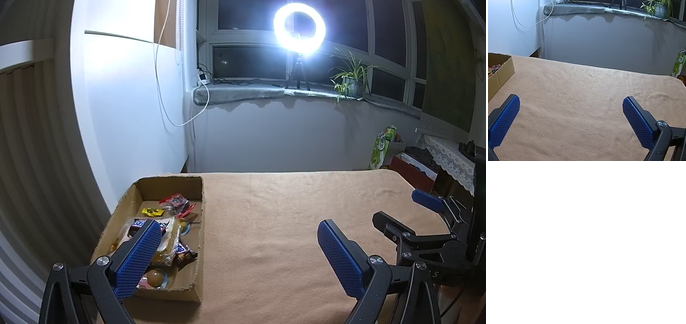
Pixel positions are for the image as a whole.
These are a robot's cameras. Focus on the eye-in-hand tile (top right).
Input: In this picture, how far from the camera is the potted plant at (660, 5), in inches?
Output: 24.0 in
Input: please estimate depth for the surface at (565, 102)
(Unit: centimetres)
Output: 32.3 cm
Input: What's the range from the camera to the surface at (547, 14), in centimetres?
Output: 73.6 cm
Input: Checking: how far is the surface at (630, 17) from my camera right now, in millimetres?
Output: 699 mm
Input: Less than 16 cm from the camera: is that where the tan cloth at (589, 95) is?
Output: No
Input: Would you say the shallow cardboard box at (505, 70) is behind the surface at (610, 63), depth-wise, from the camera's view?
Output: No
